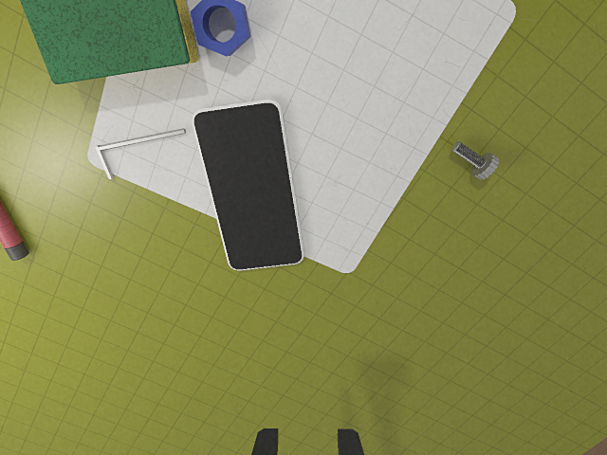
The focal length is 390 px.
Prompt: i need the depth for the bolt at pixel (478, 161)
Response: It's about 34 cm away.

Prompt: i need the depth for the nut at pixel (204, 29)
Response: It's about 29 cm away.

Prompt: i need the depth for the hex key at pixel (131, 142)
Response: It's about 34 cm away.

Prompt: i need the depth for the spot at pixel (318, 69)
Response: It's about 32 cm away.

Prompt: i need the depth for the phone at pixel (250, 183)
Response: It's about 36 cm away.

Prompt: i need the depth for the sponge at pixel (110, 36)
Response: It's about 28 cm away.

